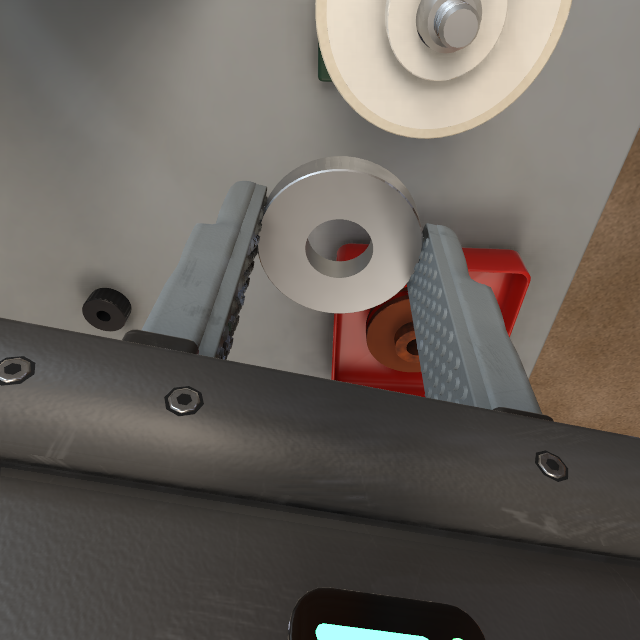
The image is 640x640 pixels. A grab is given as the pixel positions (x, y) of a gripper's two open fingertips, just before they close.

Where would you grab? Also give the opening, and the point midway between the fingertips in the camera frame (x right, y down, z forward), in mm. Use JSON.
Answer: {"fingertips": [[77, 289], [140, 322]], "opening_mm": 61, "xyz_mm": [-195, -13, 441]}

